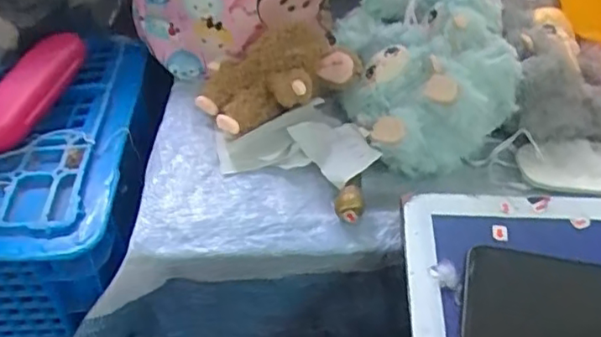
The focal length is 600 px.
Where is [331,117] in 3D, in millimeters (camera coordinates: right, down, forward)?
(26, -44, 516)

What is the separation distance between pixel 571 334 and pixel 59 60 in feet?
1.48

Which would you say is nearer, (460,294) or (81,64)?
(460,294)

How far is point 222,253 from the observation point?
432 millimetres

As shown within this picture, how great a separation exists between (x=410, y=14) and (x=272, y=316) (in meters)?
0.30

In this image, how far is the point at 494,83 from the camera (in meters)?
0.46

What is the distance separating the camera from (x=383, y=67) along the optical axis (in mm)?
506

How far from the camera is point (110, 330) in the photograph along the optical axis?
479 millimetres

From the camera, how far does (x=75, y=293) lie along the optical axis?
1.574 ft

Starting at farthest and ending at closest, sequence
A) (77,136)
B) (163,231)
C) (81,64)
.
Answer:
(81,64), (77,136), (163,231)

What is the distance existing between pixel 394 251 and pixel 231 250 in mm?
117

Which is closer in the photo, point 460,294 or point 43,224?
point 460,294

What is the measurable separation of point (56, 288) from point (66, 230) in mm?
63

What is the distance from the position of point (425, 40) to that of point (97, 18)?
0.34 meters

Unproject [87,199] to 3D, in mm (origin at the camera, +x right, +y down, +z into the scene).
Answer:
(-165, 24, 466)

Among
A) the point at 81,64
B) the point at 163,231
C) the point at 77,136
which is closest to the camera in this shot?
the point at 163,231

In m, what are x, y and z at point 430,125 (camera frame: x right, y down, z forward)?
(0.099, -0.033, 0.457)

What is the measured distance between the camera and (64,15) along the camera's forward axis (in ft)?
1.99

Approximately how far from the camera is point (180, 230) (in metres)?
0.45

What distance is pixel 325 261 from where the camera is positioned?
17.30 inches

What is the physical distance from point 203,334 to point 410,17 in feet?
1.11

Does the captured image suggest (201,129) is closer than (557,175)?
No

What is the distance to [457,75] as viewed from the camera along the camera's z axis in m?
0.45
